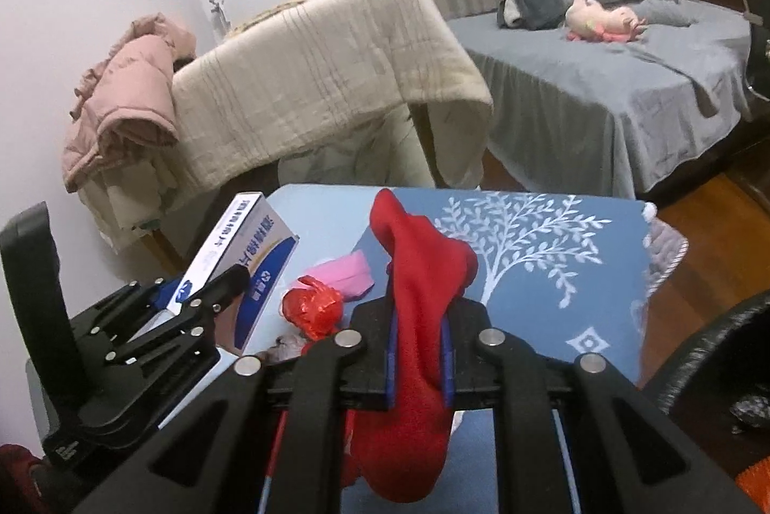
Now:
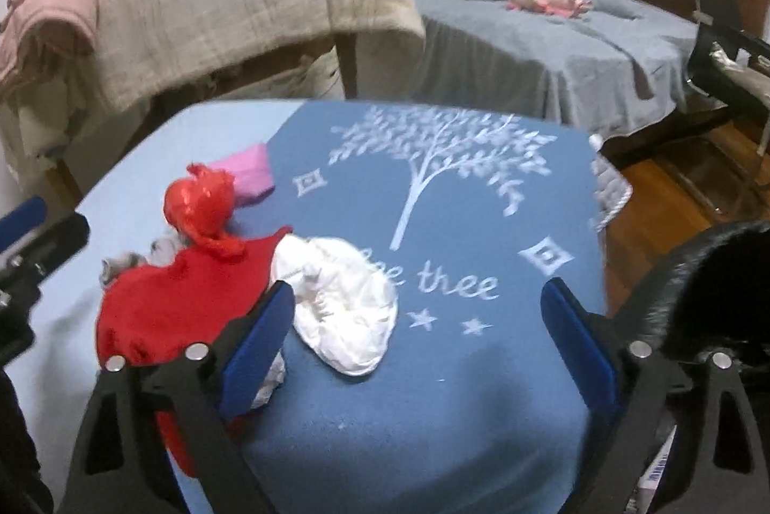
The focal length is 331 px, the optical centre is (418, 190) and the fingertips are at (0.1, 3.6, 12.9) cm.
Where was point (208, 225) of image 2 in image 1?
[324, 328]
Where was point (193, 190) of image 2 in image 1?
[308, 303]
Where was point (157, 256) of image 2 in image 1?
[283, 351]
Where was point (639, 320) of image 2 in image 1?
[651, 397]
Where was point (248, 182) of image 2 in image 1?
[351, 285]
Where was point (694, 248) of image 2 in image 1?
[716, 330]
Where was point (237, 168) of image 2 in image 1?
[341, 275]
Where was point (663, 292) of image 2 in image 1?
[674, 376]
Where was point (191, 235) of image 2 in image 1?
[310, 337]
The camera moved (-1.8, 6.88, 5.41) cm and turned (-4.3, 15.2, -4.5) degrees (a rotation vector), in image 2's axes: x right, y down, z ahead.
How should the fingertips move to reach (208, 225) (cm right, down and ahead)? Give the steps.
Same point in image 1: (324, 328)
Lens distortion: too large to triangulate
Depth ≈ 18.5 cm
Right of the camera ≈ -13.8 cm
Down from the camera ≈ 2.3 cm
From the fingertips = (right, down, depth) − fingertips = (-13.8, 2.3, 18.5) − (0.1, 3.6, 12.9) = (-13.9, -1.3, 5.6) cm
Between the fingers? no
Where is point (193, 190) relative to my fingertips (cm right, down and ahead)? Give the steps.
Same point in image 1: (308, 303)
Lens distortion: too large to triangulate
Depth ≈ 18.6 cm
Right of the camera ≈ -15.3 cm
Down from the camera ≈ 0.0 cm
From the fingertips = (right, down, depth) − fingertips = (-15.3, 0.0, 18.6) − (0.1, 3.6, 12.9) = (-15.4, -3.6, 5.7) cm
Between the fingers? no
